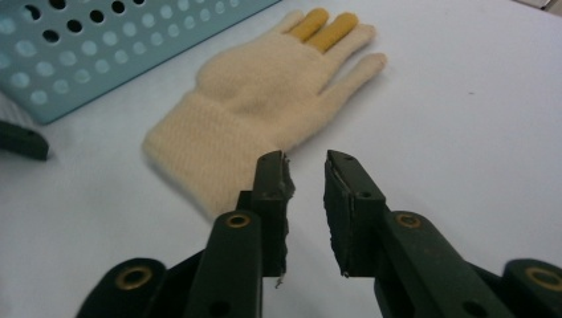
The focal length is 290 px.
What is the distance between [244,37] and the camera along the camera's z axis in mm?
253

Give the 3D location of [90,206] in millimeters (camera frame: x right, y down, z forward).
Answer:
(-114, 28, 172)

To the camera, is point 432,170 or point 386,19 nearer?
point 432,170

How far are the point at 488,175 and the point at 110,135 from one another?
0.24m

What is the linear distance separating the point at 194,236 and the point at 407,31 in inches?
9.20

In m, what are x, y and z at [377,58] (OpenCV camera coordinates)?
(0.069, -0.071, 0.206)

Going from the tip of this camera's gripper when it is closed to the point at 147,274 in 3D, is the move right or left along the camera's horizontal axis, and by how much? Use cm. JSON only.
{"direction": "left", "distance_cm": 3.6}

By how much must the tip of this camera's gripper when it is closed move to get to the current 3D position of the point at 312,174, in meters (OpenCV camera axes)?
(0.010, 0.003, 0.061)

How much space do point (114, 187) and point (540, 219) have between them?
241 millimetres

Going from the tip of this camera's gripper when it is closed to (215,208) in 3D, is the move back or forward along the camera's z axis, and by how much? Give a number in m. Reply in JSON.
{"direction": "forward", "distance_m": 0.038}

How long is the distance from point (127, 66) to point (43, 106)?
0.06m

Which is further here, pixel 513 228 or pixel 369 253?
pixel 513 228

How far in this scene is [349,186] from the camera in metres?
0.08

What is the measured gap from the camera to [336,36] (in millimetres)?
227

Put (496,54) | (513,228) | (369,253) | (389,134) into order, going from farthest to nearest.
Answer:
(496,54)
(389,134)
(513,228)
(369,253)

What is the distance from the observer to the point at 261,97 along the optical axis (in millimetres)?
179

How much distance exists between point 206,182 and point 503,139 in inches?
7.16

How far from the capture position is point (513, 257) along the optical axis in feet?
0.46

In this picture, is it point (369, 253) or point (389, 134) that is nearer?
point (369, 253)

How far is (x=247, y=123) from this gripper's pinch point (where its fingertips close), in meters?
0.07

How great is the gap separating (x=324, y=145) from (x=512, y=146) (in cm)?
11.5

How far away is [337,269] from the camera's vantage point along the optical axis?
143 mm

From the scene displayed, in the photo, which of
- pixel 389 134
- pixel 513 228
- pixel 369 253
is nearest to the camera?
pixel 369 253

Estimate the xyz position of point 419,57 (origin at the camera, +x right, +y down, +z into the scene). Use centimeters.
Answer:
(10.9, -7.9, 22.4)

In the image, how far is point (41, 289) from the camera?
0.15 m

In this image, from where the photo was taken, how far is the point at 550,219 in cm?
14.9

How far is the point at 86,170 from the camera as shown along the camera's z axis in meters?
0.19
